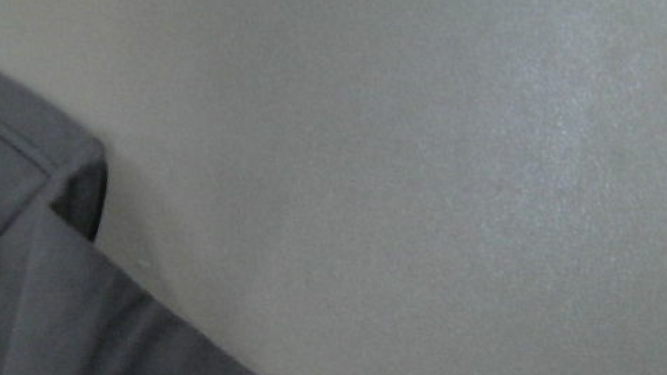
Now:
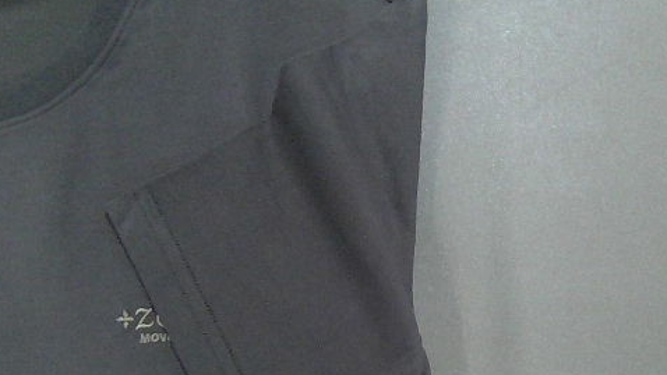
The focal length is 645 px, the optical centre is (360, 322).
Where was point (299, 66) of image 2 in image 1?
out of view
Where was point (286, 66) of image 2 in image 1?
out of view
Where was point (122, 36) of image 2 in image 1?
out of view
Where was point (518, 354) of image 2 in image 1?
out of view
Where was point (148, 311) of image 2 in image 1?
out of view
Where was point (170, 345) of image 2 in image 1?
out of view
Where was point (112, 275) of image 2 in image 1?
out of view
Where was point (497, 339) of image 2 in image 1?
out of view
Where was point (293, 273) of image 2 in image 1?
out of view
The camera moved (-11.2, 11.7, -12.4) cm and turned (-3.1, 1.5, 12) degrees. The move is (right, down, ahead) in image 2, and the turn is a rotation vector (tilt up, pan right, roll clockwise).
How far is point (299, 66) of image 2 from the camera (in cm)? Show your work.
Match in image 1: out of view, so can't triangulate
Estimated depth ≈ 29.4 cm
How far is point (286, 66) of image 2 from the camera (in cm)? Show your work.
Match in image 1: out of view, so can't triangulate
Estimated depth ≈ 29.4 cm
